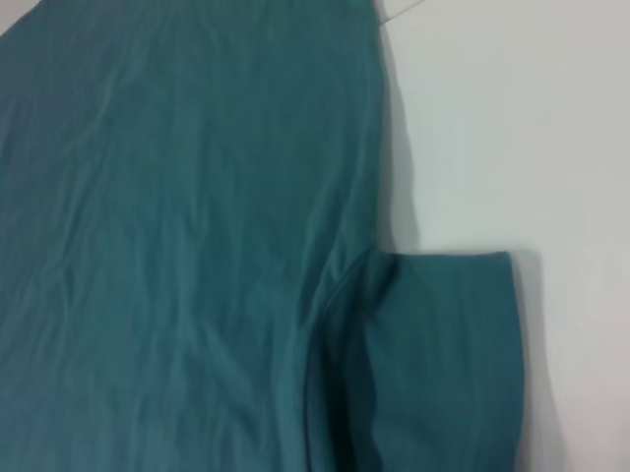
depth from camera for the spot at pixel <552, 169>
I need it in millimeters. The spot at pixel <552, 169> has a depth from the camera of 254 millimeters.
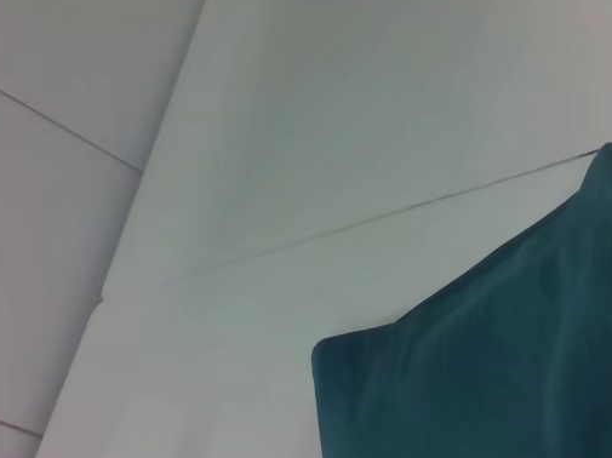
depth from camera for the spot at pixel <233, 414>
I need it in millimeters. The spot at pixel <233, 414> has a depth from the camera of 607 millimeters.
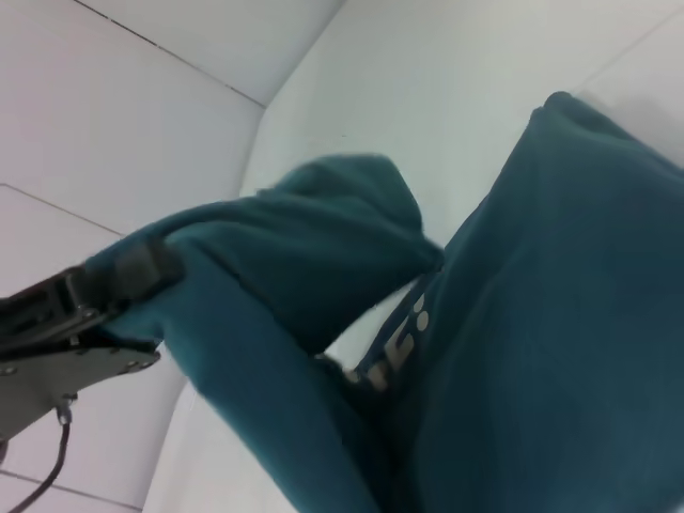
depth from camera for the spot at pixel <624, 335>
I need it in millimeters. The spot at pixel <624, 335> has a depth from the camera of 297 millimeters.
